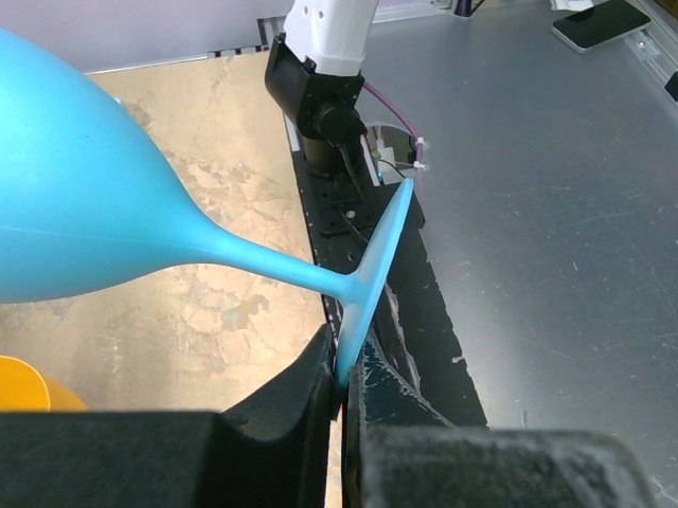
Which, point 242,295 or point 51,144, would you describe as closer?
point 51,144

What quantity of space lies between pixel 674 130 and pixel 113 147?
65.0 centimetres

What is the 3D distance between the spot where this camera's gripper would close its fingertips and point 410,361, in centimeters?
27.3

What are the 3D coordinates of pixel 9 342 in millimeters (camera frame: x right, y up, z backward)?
(-304, -82, -440)

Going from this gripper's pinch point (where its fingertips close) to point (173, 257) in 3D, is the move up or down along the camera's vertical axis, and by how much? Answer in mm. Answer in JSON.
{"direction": "up", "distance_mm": 25}

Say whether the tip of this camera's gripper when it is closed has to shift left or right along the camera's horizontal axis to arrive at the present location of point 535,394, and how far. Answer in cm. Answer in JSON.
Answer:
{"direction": "right", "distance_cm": 16.9}

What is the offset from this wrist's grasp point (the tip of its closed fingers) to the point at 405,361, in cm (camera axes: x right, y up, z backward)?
(5.6, -7.0, -25.8)

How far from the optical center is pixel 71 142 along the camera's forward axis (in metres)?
0.114

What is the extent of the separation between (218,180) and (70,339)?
21.9 centimetres

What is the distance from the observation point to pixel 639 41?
63.0cm

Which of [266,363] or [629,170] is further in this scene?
[629,170]

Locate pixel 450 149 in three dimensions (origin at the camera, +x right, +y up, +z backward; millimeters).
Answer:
(134, 124, -535)

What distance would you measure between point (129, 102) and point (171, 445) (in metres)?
0.663

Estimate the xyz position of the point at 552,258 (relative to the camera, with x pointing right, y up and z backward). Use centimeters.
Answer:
(22.0, -0.5, -45.3)

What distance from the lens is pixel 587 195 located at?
1.616ft

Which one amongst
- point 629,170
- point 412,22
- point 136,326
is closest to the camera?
point 136,326

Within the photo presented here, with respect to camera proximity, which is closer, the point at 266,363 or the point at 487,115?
the point at 266,363

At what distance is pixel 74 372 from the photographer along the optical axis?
422 millimetres

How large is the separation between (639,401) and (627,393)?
11mm

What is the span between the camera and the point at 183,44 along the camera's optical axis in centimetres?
68.1

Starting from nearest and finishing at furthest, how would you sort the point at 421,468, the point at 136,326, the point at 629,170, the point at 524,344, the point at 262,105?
the point at 421,468 → the point at 524,344 → the point at 136,326 → the point at 629,170 → the point at 262,105

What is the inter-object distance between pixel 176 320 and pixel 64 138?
1.165 feet

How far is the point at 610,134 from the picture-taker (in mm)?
539

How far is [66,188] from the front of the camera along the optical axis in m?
0.113

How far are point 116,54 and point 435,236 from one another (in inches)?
21.07

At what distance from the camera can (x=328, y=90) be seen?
39.9 centimetres

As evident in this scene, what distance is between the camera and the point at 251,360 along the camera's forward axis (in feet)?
1.380
